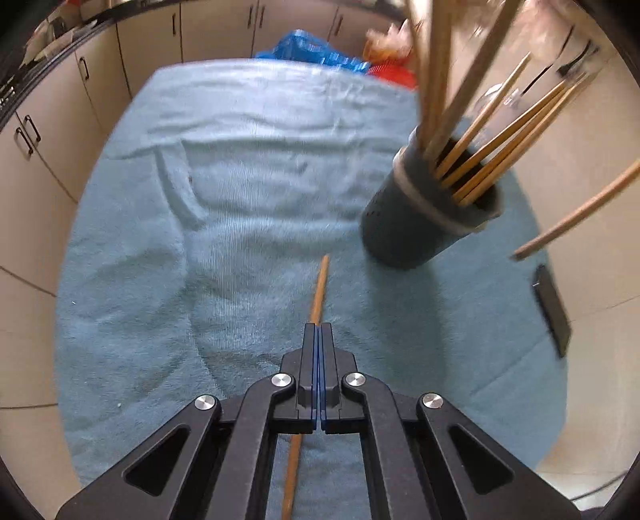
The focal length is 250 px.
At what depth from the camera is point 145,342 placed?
0.139 metres

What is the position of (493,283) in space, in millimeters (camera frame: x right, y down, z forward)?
(214, 21, 245)

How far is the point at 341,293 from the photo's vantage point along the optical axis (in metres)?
0.192

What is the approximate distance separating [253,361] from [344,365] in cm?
9.1

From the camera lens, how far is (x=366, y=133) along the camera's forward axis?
0.274 meters

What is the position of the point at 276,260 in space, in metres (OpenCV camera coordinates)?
(-0.032, -0.005, 0.188)

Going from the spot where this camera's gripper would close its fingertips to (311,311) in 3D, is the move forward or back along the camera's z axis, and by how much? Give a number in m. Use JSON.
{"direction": "forward", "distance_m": 0.050}

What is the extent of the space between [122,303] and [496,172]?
0.959ft

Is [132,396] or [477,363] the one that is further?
[477,363]

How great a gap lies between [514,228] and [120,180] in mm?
532

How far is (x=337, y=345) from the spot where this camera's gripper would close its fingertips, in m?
0.054

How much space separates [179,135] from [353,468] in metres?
0.352

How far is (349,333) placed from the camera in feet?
0.596

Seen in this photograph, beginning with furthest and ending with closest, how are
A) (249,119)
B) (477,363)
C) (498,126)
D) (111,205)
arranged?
(498,126)
(249,119)
(477,363)
(111,205)

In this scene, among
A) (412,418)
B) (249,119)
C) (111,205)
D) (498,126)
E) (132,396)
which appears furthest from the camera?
(498,126)

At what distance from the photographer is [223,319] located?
162mm

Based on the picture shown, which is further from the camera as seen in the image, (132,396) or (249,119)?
(249,119)

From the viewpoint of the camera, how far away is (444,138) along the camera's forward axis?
10.7 centimetres

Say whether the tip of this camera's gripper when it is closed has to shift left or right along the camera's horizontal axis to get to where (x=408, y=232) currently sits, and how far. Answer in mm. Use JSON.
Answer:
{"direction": "right", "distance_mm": 64}

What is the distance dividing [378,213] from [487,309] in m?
0.178

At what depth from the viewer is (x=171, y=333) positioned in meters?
0.148

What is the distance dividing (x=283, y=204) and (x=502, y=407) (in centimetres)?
32.8

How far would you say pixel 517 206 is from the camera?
1.094 ft

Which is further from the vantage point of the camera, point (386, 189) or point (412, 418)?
point (386, 189)

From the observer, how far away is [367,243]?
0.685 ft

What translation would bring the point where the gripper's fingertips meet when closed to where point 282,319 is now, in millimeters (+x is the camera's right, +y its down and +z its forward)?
(-26, 3, 43)

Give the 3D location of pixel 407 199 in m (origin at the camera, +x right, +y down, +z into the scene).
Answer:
(0.057, -0.043, 0.146)
